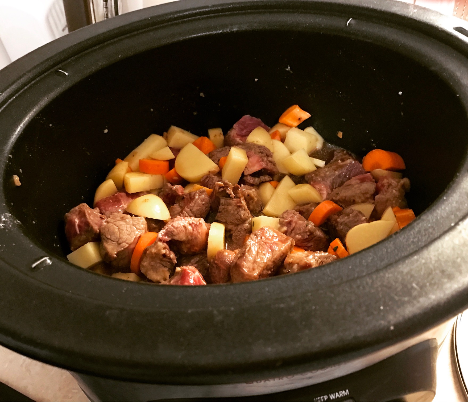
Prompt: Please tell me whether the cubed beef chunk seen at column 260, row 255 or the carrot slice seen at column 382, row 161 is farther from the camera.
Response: The carrot slice

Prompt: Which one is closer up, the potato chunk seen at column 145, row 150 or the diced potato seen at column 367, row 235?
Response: The diced potato

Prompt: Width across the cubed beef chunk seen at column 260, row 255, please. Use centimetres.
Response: Approximately 2.7 centimeters

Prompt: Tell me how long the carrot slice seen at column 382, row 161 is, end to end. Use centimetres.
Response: Approximately 3.2 centimeters

